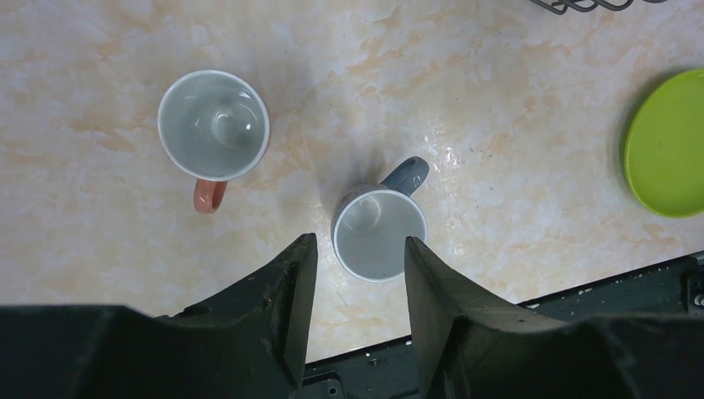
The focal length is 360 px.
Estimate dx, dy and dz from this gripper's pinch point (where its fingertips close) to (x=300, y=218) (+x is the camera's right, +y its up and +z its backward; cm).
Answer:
(-5.4, 0.2, -18.4)

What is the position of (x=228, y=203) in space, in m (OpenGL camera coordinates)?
(-0.116, -0.003, -0.321)

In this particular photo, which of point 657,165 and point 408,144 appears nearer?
point 408,144

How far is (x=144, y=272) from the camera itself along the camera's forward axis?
32.1 cm

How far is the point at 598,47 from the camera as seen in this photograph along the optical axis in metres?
0.347

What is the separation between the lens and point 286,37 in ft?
0.989

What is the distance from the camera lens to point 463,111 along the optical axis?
338 millimetres

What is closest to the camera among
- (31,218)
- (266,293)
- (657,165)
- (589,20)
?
(266,293)

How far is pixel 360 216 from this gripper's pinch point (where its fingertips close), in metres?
0.192

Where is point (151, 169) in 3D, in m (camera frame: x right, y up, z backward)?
(-0.177, 0.026, -0.305)

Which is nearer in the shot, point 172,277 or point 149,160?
point 149,160

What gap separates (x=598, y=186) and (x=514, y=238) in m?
0.106

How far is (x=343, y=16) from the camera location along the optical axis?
0.305m

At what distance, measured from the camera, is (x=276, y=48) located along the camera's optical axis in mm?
302

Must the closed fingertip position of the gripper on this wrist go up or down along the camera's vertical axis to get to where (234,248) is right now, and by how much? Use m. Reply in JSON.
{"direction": "down", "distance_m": 0.025}

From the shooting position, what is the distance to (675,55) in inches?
14.21

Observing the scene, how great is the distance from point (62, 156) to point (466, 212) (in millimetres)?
361

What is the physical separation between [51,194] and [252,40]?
21.2cm

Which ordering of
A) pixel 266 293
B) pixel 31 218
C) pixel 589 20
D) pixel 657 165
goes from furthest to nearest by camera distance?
pixel 657 165, pixel 589 20, pixel 31 218, pixel 266 293

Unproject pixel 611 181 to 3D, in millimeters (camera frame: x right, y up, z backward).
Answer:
(270, 19, -378)

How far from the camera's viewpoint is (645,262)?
1.333 ft

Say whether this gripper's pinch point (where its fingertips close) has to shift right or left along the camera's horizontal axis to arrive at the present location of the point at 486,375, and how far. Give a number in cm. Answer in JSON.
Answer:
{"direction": "right", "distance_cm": 2.0}

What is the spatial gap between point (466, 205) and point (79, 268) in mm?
360

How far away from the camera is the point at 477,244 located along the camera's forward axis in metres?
0.368

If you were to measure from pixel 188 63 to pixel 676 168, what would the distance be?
49.6 centimetres

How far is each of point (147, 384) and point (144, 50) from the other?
0.323 metres
